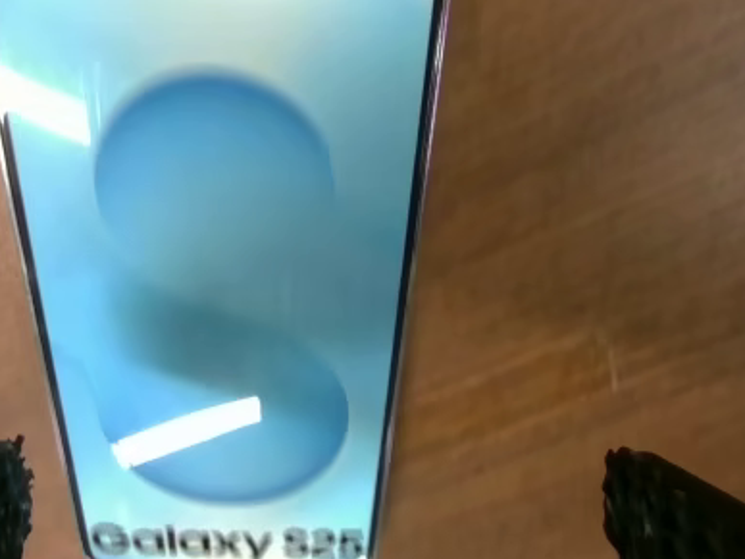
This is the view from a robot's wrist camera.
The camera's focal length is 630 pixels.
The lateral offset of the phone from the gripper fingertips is 0.7 inches to the left.
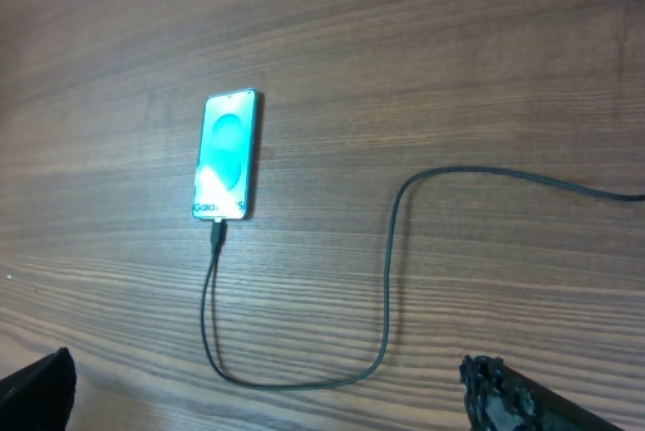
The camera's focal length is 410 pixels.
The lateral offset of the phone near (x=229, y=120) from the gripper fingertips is 1.9 inches to the left.
